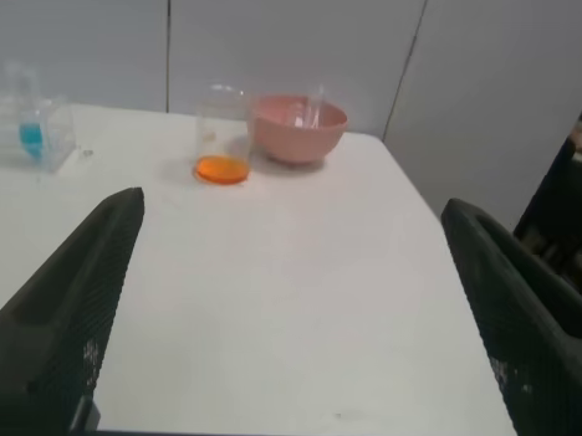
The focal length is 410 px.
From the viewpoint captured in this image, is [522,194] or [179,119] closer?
[179,119]

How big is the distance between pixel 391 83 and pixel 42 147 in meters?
0.56

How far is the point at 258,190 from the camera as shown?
520 millimetres

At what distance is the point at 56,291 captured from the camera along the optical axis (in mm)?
79

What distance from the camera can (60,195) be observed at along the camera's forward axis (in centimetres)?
43.7

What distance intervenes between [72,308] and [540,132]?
0.94 meters

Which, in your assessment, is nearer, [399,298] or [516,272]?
[516,272]

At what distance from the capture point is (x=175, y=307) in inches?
13.05

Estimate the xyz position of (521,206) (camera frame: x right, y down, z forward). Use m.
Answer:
(0.508, -0.025, 0.934)

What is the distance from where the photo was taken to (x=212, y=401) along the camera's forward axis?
0.27 metres

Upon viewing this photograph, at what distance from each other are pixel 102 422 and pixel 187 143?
17.44 inches

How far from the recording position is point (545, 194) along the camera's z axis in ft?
3.58

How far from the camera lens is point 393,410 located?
0.29 m

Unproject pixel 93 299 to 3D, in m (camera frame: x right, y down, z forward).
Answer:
(-0.043, 0.018, 0.084)

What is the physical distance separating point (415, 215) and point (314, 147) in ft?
0.53

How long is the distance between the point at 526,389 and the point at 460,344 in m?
0.29

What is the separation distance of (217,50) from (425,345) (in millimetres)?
546

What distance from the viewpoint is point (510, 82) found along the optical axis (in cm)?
76.2

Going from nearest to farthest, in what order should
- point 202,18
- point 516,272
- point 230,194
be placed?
1. point 516,272
2. point 230,194
3. point 202,18

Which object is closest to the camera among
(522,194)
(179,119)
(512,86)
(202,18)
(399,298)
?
(399,298)

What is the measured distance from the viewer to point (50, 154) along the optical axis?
47.2 cm

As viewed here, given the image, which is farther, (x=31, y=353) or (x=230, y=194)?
(x=230, y=194)

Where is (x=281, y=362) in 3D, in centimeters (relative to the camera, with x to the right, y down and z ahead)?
(-0.8, 10.9, 30.5)
